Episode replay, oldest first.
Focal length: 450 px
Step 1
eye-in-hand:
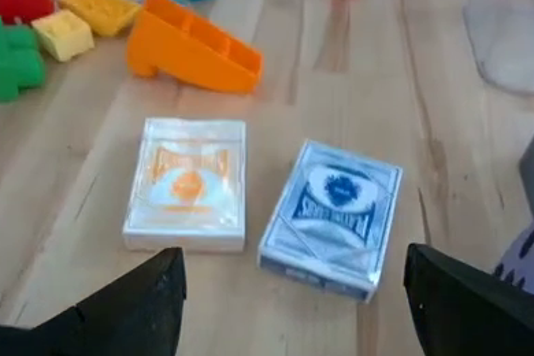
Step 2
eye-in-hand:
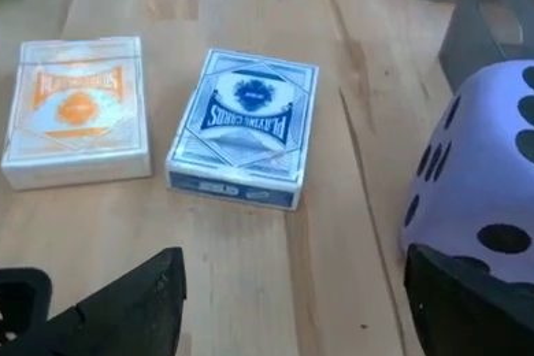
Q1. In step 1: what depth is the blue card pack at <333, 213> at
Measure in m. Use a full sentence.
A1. Relative to the camera, the blue card pack at <333, 213> sits at a depth of 0.259 metres.

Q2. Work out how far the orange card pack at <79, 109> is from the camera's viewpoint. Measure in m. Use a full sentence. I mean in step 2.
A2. Relative to the camera, the orange card pack at <79, 109> sits at a depth of 0.228 metres.

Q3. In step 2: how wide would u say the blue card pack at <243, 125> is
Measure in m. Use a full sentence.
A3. To grasp the blue card pack at <243, 125>, the gripper must open about 0.065 metres.

